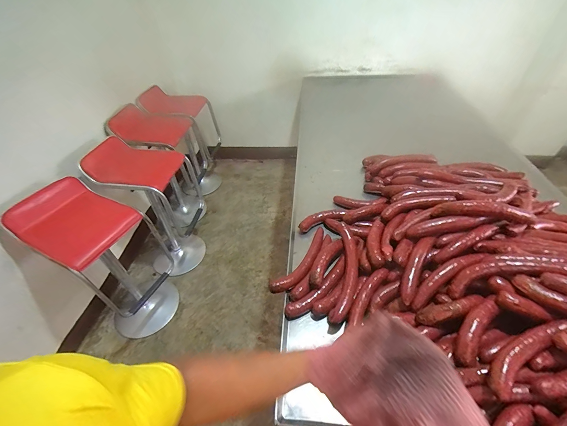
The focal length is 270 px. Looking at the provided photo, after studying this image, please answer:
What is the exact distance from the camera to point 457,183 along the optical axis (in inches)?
37.66

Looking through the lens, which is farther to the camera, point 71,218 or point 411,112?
point 411,112

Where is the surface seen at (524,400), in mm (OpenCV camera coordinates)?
(466, 361, 517)

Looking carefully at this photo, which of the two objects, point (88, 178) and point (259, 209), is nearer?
point (88, 178)

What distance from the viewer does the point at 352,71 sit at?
2.181 meters

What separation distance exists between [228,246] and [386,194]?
122.7 centimetres

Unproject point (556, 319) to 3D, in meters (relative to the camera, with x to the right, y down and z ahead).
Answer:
(0.572, 0.223, 0.562)

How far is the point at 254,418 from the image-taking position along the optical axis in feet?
4.073

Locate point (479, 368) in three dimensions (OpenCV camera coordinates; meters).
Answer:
(0.412, 0.325, 0.563)

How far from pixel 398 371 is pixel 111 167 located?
135.1 cm

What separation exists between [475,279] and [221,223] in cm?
166.6

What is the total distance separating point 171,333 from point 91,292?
1.574ft

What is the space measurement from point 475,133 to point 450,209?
1698 mm

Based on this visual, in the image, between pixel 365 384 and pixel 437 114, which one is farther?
pixel 437 114

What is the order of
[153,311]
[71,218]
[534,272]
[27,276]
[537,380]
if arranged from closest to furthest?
[537,380], [534,272], [71,218], [27,276], [153,311]

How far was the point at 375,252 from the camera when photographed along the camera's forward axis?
0.800 metres

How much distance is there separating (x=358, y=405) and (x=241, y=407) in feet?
0.597

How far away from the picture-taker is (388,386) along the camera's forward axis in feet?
1.304

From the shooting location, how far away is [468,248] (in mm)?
733

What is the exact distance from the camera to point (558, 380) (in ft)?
1.657

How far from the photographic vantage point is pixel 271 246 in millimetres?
1991

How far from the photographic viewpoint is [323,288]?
32.01 inches

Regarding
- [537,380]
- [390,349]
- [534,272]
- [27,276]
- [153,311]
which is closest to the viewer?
[390,349]
